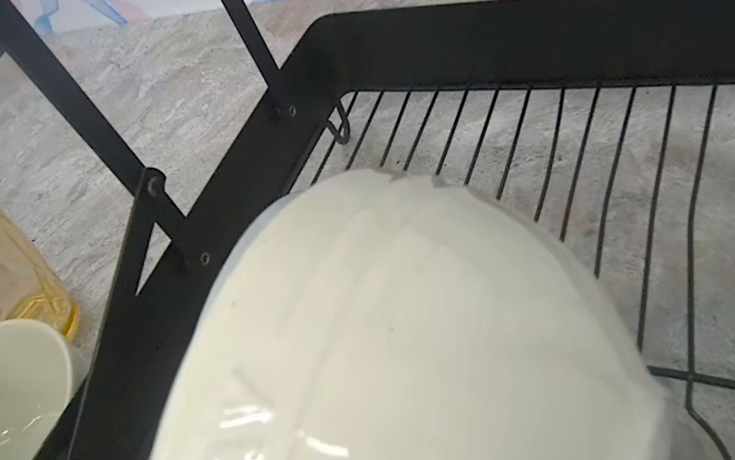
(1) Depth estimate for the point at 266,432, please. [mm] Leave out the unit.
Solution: 85
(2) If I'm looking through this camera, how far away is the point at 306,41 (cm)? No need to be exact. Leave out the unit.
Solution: 35
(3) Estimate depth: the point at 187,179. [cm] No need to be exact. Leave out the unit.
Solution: 43
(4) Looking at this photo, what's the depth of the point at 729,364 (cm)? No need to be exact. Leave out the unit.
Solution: 24
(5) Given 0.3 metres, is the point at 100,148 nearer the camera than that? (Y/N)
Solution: Y.
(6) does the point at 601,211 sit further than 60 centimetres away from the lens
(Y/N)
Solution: N.
